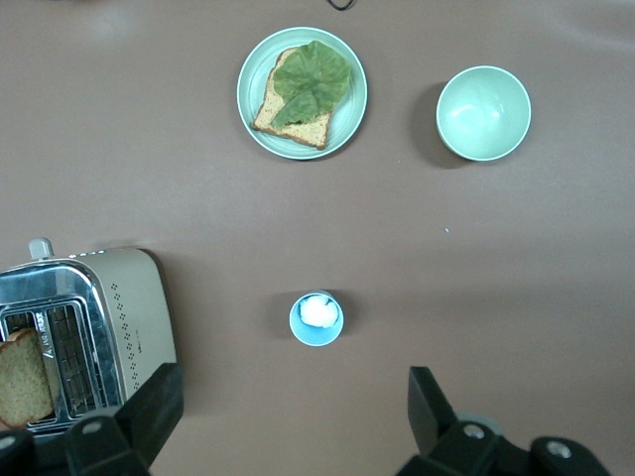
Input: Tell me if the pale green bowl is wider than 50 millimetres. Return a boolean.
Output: true
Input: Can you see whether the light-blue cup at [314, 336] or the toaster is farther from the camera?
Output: The light-blue cup, by depth.
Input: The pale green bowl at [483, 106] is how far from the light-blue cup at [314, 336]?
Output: ~436 millimetres
